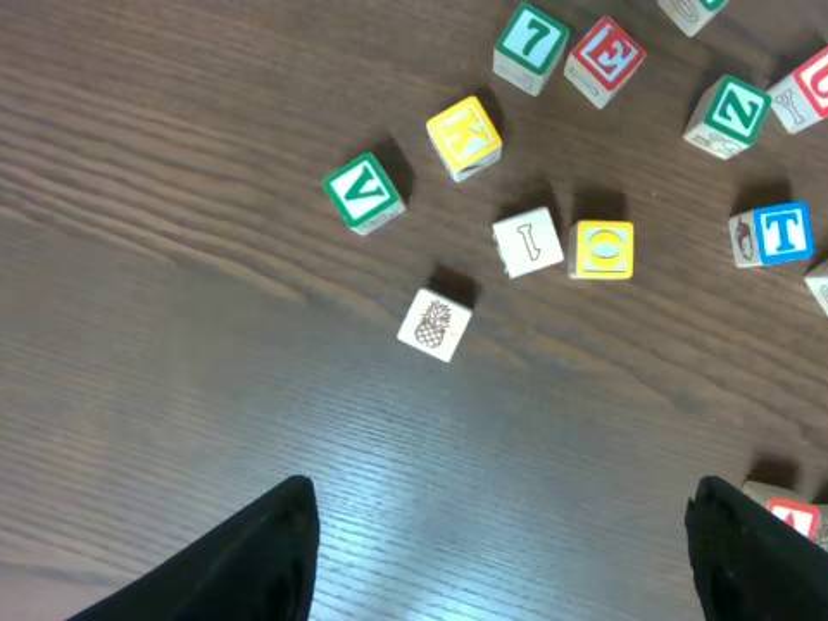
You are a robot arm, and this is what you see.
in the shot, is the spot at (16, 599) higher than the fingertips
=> no
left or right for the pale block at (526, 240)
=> right
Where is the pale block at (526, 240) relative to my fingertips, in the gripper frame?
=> right: 1.5cm, down: 2.4cm, forward: 20.8cm
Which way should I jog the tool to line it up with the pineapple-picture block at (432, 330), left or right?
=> left
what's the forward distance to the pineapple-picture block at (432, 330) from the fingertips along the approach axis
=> 18.7cm
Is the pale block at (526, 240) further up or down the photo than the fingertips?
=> up
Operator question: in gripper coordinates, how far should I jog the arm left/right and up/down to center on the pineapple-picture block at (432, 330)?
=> left: 3.4cm, down: 6.5cm
